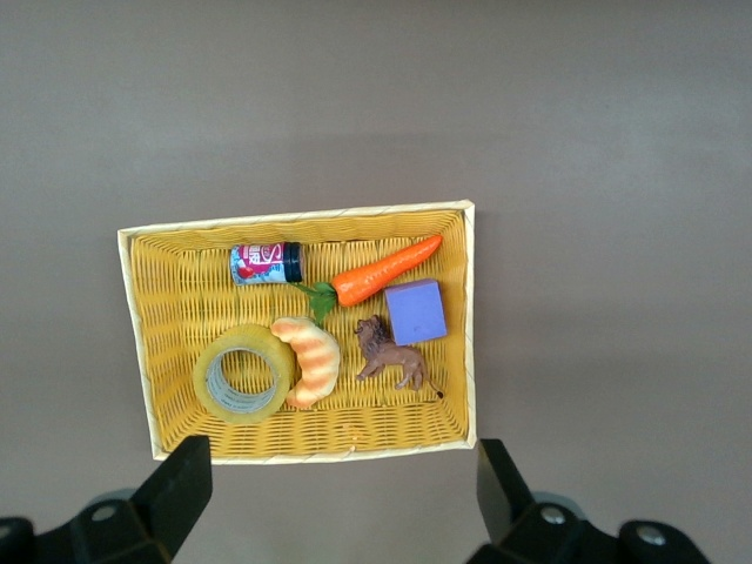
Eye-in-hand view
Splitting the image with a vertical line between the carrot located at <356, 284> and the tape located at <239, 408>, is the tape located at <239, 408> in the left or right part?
left
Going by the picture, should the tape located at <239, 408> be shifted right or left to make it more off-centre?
left
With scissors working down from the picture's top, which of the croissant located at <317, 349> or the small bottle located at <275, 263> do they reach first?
the small bottle
